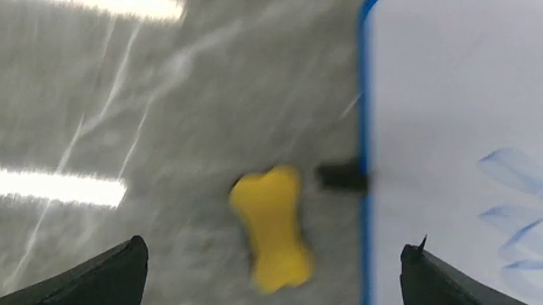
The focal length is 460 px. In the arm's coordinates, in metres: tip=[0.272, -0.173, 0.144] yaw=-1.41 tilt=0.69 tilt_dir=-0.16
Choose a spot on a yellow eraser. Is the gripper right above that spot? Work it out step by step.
Yellow eraser: at (264, 199)
Spot straight below the gripper: (227, 178)
Error right in the picture ≈ 0.018 m
Error up in the picture ≈ -0.009 m
Picture right, in the arm's axes = (cos(yaw), sin(yaw)) = (cos(-1.41), sin(-1.41)) = (0.160, -0.987)
Picture up, in the arm's axes = (-sin(yaw), cos(yaw)) = (0.987, 0.160)
Move = error right × picture right + error up × picture up = 0.018 × (0.160, -0.987) + (-0.009) × (0.987, 0.160) = (-0.006, -0.019) m
Target = tip + move = (0.272, -0.173) + (-0.006, -0.019) = (0.266, -0.192) m
Length of the move = √((-0.006)² + (-0.019)²) = 0.01992 m
Lined up (within 0.02 m)? 0.01992 < 0.02, so yes
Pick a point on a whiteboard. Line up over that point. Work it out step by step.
Whiteboard: at (514, 105)
Spot straight below the gripper: (227, 178)
Error right in the picture ≈ 0.132 m
Error up in the picture ≈ 0.046 m
Picture right, in the arm's axes = (cos(yaw), sin(yaw)) = (cos(-1.41), sin(-1.41)) = (0.160, -0.987)
Picture up, in the arm's axes = (-sin(yaw), cos(yaw)) = (0.987, 0.160)
Move = error right × picture right + error up × picture up = 0.132 × (0.160, -0.987) + 0.046 × (0.987, 0.160) = (0.067, -0.123) m
Target = tip + move = (0.272, -0.173) + (0.067, -0.123) = (0.339, -0.296) m
Length of the move = √(0.067² + (-0.123)²) = 0.140 m
Lined up to begin with (within 0.02 m)? 0.140 ≥ 0.02, so no
